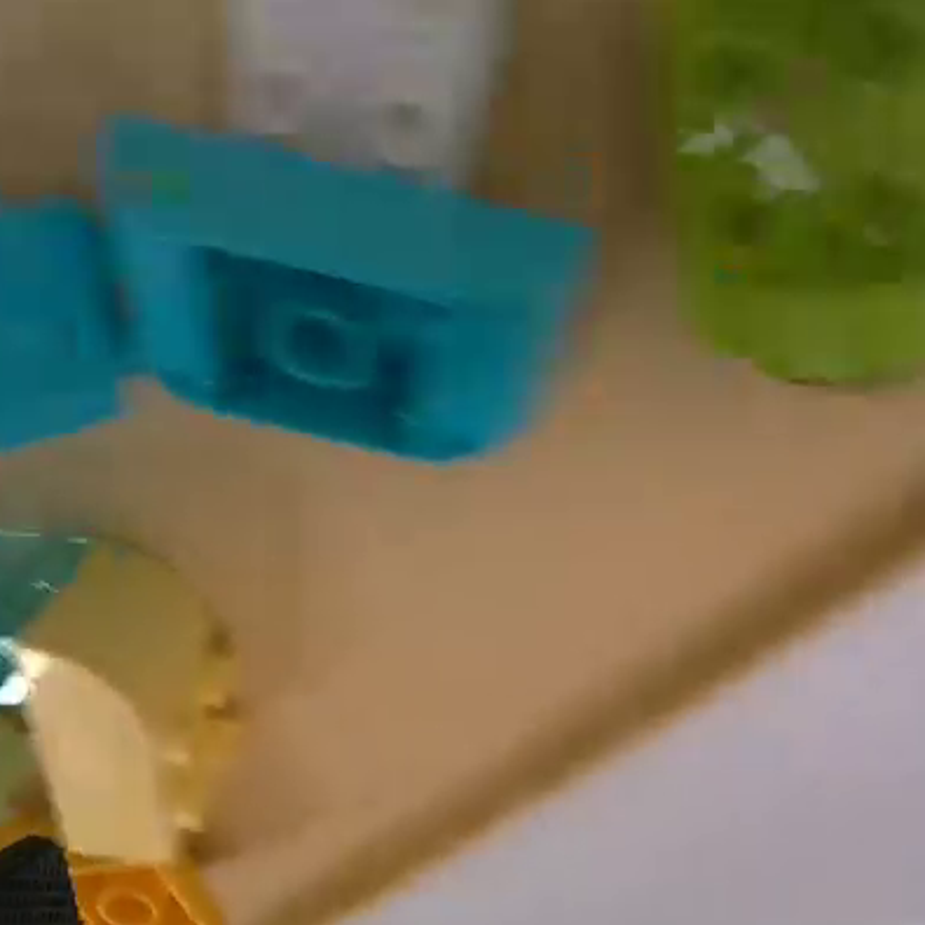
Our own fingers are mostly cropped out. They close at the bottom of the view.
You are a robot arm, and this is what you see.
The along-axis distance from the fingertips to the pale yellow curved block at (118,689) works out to 5.1 centimetres.
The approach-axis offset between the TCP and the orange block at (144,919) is 6.8 centimetres.
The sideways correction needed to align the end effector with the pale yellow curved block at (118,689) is 6.3 centimetres to the left.
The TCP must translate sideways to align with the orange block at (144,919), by 7.7 centimetres to the left.
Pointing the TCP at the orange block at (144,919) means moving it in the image down.
